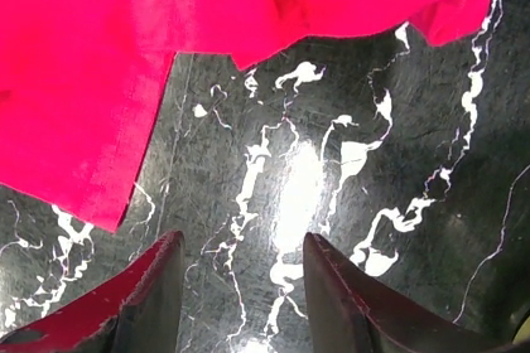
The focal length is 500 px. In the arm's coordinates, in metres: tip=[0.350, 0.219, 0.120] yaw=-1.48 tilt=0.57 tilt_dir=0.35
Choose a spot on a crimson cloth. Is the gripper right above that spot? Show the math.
Crimson cloth: pixel (22, 5)
Where the gripper would land: (278, 151)
Gap right in the image ≈ -0.117 m
Gap up in the image ≈ 0.072 m
Image right, in the arm's axes = (cos(yaw), sin(yaw)) = (cos(-1.48), sin(-1.48)) = (0.091, -0.996)
Image up, in the arm's axes = (-sin(yaw), cos(yaw)) = (0.996, 0.091)
Move = gap right * image right + gap up * image up = -0.117 * (0.091, -0.996) + 0.072 * (0.996, 0.091) = (0.061, 0.123) m
New position = tip + move = (0.350, 0.219) + (0.061, 0.123) = (0.411, 0.342) m
Length of the move = sqrt(0.061^2 + 0.123^2) = 0.137 m
Lined up (within 0.02 m)? 0.137 >= 0.02, so no
